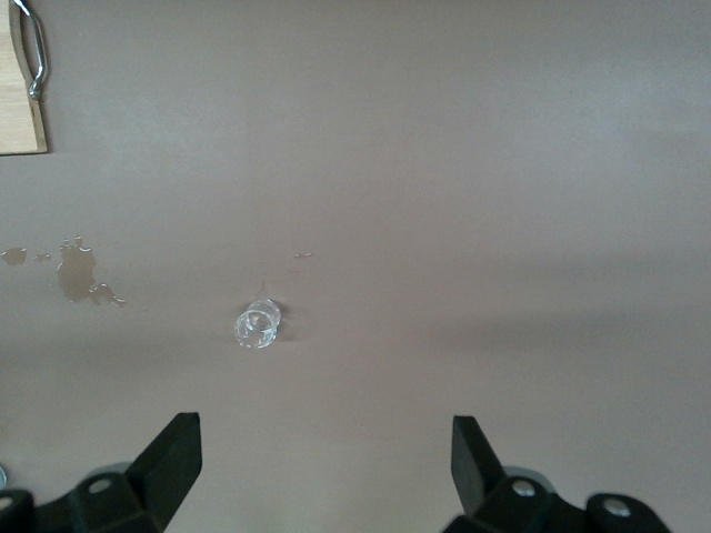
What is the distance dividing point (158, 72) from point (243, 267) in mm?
253

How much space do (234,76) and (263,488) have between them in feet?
1.84

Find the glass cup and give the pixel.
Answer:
(257, 323)

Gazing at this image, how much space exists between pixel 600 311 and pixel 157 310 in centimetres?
58.5

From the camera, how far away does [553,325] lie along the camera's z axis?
1.860 feet

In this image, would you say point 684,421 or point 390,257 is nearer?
point 390,257

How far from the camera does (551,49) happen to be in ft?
1.63

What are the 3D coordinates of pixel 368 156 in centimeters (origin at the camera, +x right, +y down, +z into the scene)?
(1.2, -13.7, 52.4)

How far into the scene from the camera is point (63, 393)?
596 mm

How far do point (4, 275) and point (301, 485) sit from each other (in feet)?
1.62

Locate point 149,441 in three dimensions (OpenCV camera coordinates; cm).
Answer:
(-29.9, 24.8, 60.9)

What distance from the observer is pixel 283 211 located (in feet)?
1.77

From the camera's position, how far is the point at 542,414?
594 mm

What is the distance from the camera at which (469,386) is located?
587 millimetres

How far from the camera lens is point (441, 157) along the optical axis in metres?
0.52

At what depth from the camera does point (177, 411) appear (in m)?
0.60

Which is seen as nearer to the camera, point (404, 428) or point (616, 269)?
point (616, 269)
